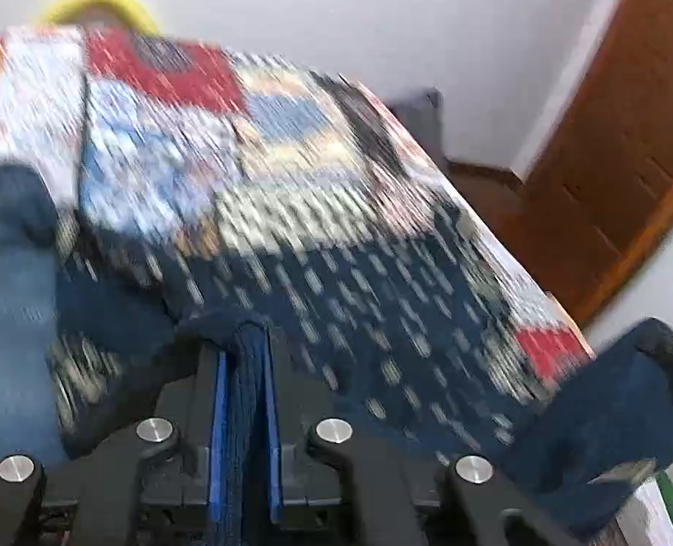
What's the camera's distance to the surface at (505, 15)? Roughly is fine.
1.60 meters
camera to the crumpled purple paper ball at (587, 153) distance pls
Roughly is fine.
no crumpled purple paper ball in view
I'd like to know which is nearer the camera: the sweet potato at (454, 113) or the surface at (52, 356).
not in the image
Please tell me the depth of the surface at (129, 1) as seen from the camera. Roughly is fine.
1.03 meters
